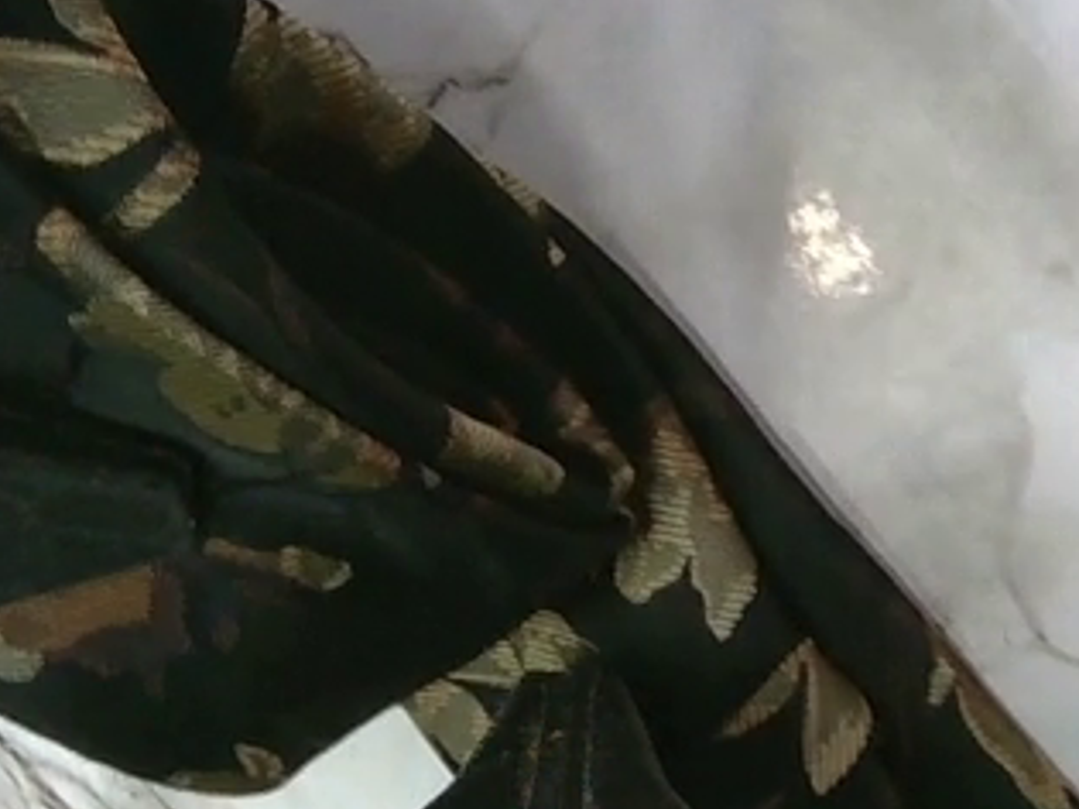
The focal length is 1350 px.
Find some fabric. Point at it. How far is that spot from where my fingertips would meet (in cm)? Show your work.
Where the fingertips would meet: pixel (574, 703), depth: about 14.9 cm
Fabric: pixel (97, 183), depth: about 9.1 cm
Ahead = object depth - fingertip depth = 9.1 - 14.9 = -5.8 cm
Right of the fingertips: about -3.0 cm
Down from the fingertips: about -4.3 cm
Total distance = sqrt(ahead^2 + right^2 + down^2) = sqrt((-5.8)^2 + (-3.0)^2 + (-4.3)^2) = 7.8 cm
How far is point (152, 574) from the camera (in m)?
0.123
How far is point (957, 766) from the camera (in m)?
0.146
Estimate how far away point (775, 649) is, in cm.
14.5
